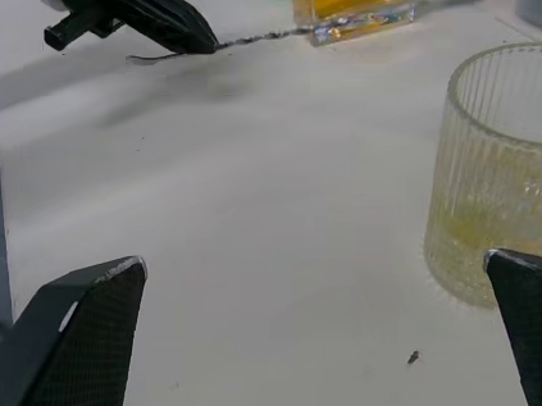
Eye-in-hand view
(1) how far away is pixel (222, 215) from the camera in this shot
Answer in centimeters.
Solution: around 28.1 centimeters
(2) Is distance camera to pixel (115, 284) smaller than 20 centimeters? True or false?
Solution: true
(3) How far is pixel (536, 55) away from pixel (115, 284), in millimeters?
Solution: around 194 millimeters
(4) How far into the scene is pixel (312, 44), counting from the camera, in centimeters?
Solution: around 41.0 centimeters
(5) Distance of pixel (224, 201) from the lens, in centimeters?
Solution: around 28.9 centimeters
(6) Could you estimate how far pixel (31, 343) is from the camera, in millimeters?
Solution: around 63 millimeters
